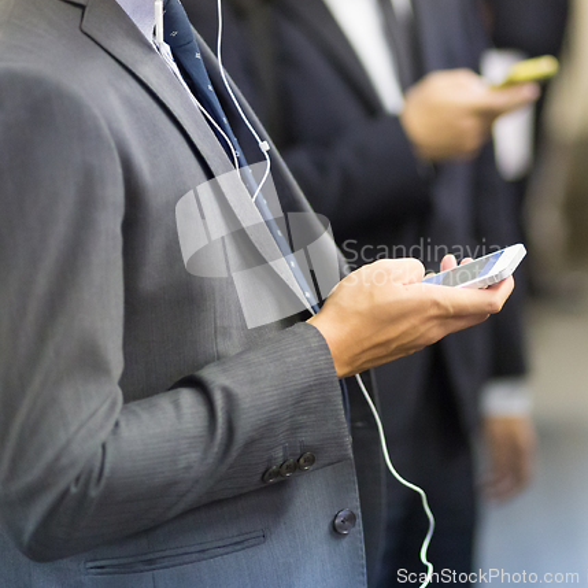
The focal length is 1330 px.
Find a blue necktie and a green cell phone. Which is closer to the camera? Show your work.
Blue necktie: pixel (211, 104), depth ≈ 125.9 cm
Green cell phone: pixel (531, 71), depth ≈ 177.4 cm
Depths: 125.9 < 177.4
Answer: blue necktie
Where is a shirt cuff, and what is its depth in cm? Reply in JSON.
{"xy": [506, 398], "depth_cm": 201.1}
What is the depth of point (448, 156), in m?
1.855
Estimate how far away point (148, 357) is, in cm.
118.6
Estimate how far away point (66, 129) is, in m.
1.105
